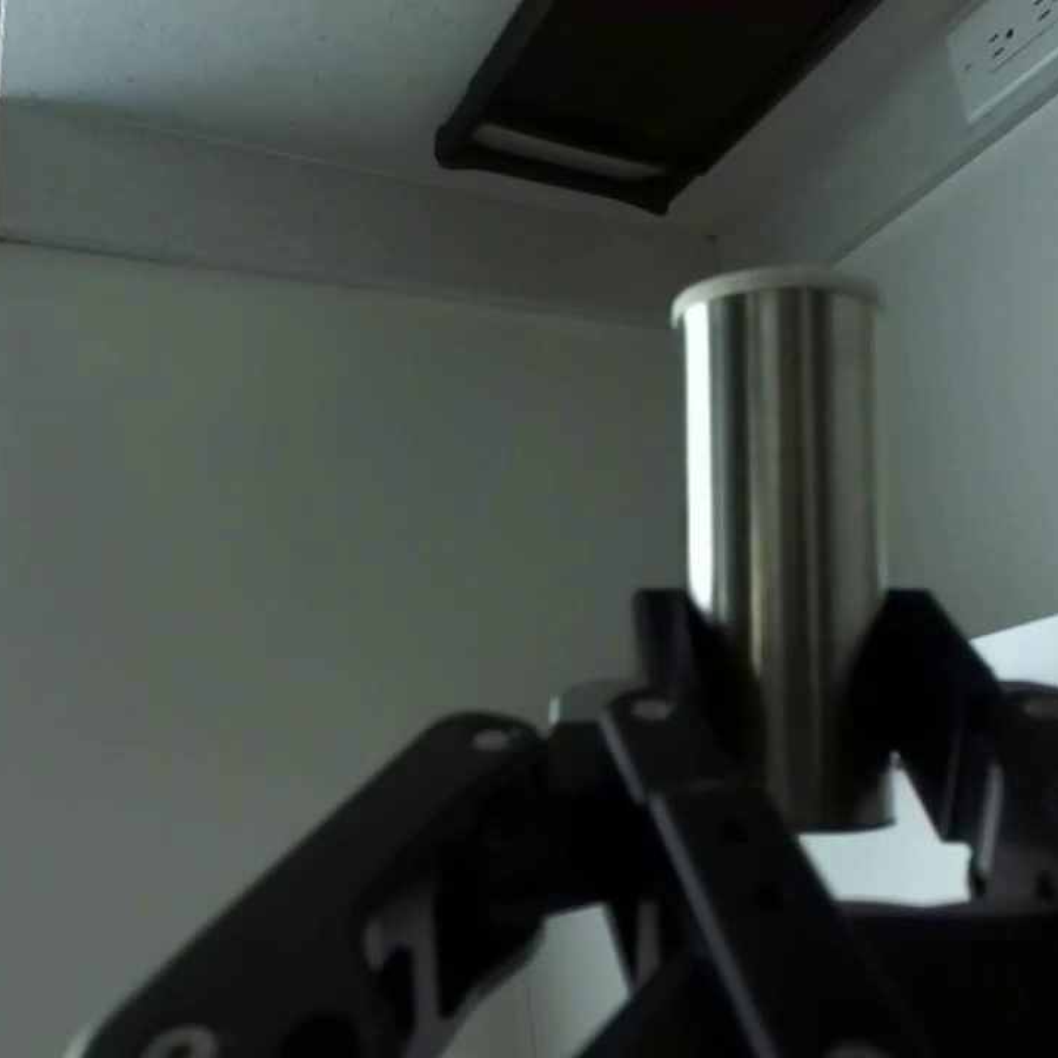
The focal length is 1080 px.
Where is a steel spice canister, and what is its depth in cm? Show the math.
Pixel: (781, 428)
Endpoints: (687, 552), (882, 548)
Apparent size = √((882 − 687)² + (552 − 548)²) = 195 px
Real size ≈ 2.8 cm
Distance = focal length × real size ÷ apparent size = 1080 × 2.8 ÷ 195 = 15.5 cm
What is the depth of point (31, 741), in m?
0.686
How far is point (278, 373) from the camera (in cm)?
82.5
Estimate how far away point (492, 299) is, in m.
0.920
